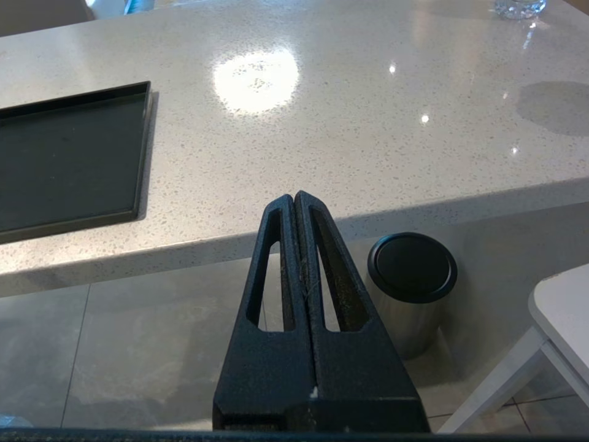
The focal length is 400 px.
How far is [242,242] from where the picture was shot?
1.198 feet

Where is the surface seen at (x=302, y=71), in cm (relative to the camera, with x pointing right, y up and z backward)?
(1.0, 20.2, -53.9)

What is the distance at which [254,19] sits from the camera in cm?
66.2

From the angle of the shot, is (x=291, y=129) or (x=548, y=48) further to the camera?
(x=548, y=48)

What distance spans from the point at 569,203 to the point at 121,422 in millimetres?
1097

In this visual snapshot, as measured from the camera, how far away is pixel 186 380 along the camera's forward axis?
1.073 m

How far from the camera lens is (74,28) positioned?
2.332ft

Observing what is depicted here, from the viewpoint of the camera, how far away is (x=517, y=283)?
0.768 meters

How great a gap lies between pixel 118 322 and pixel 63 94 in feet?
2.780

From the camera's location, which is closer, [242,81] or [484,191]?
[484,191]

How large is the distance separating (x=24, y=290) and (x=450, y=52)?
58.0 centimetres

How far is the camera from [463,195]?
1.236 feet

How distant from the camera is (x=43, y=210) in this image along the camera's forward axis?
1.286 feet

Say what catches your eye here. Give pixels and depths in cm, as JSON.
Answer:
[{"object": "counter", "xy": [335, 123], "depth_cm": 46.0}]

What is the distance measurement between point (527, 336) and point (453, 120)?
28.8 cm

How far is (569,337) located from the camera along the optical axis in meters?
0.402

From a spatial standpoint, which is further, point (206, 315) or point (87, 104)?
point (206, 315)

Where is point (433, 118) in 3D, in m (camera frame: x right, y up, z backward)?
(0.154, 0.113, -0.453)
